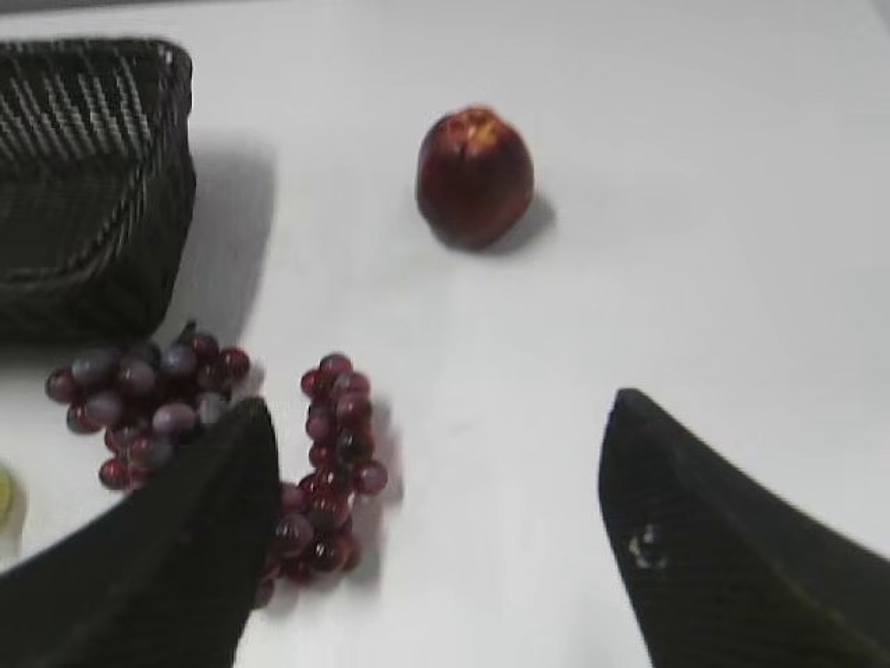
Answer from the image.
[request] how far forward along the gripper's pointing direction is the grapes at x=174, y=420 relative to the finger tips
No need to be exact. Use a full sentence.
[reply] The grapes at x=174, y=420 lie ahead of the gripper tips, along the gripper axis, by 0.17 meters.
[request] Operator question: is the grapes at x=174, y=420 to the gripper's left in this view?
[reply] Yes
